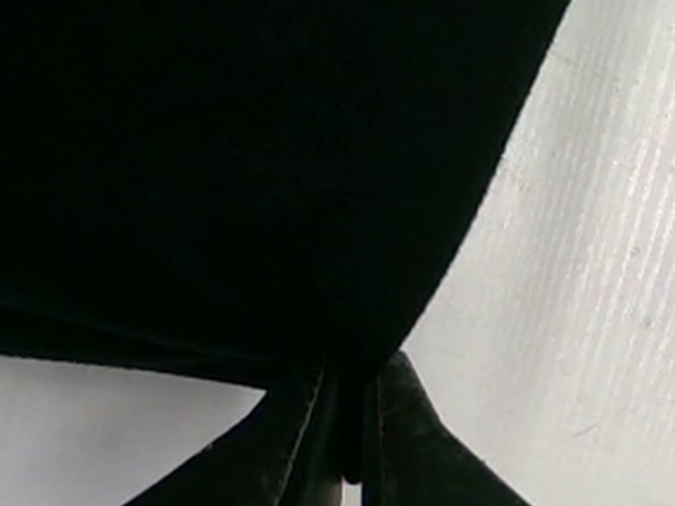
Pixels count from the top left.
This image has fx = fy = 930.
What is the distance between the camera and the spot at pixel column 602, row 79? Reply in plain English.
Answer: The camera is 170 mm from the spot at pixel column 602, row 79.
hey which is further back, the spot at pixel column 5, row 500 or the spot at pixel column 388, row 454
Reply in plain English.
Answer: That would be the spot at pixel column 5, row 500.
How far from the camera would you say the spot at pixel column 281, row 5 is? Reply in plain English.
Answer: Estimated at 151 mm.
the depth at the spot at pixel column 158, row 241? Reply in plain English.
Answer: I'd say 155 mm.
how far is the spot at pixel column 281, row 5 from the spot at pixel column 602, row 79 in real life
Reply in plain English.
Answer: It comes to 62 mm.
